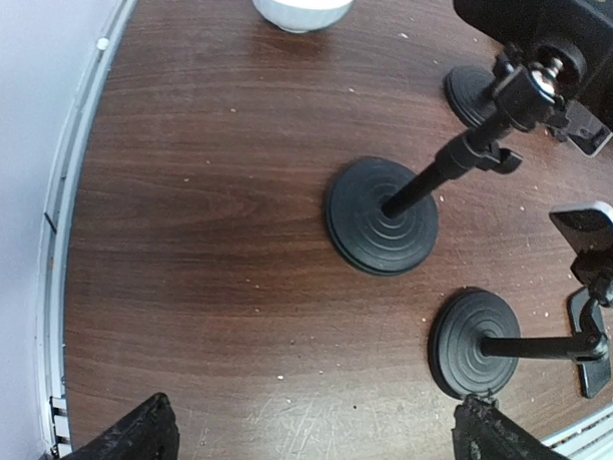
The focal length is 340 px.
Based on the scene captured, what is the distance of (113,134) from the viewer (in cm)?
29.0

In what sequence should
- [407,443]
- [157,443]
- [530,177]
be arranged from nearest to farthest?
[157,443]
[407,443]
[530,177]

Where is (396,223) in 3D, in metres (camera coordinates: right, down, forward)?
(0.080, -0.006, 0.294)

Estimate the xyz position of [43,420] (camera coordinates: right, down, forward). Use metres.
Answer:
(-0.287, 0.201, 0.247)

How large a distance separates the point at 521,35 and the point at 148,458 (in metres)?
0.24

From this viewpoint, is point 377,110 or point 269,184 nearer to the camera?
point 269,184

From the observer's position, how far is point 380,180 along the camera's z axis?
30.6 centimetres

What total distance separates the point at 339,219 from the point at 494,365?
21.0 cm

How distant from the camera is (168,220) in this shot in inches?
11.00

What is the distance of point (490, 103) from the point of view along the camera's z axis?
0.37 m

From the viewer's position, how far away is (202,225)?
28.3cm

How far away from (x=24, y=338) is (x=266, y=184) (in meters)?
0.30

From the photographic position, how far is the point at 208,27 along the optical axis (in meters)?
0.34

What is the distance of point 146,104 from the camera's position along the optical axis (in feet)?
1.00

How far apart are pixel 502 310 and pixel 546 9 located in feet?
0.92

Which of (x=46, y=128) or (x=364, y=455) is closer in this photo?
(x=364, y=455)

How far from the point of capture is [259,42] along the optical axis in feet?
1.14

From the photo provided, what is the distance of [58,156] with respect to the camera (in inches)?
12.63

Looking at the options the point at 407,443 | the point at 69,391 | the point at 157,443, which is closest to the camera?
the point at 157,443

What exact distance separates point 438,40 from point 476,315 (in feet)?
1.22

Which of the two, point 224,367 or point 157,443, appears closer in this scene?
point 157,443

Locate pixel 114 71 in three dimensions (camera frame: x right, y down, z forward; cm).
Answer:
(-21.4, -17.9, 30.9)

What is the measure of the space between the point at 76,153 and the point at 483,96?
49.7 cm
